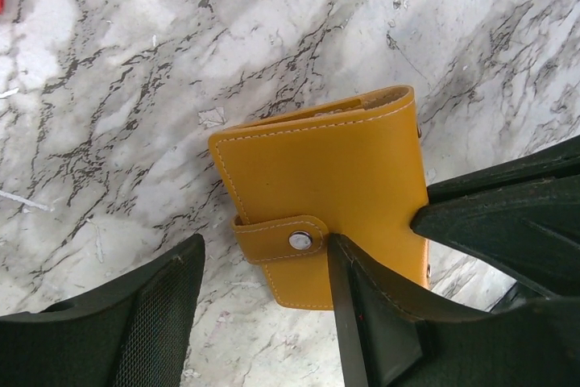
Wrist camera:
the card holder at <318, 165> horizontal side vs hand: right
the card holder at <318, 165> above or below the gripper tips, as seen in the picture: above
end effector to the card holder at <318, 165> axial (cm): 0.8
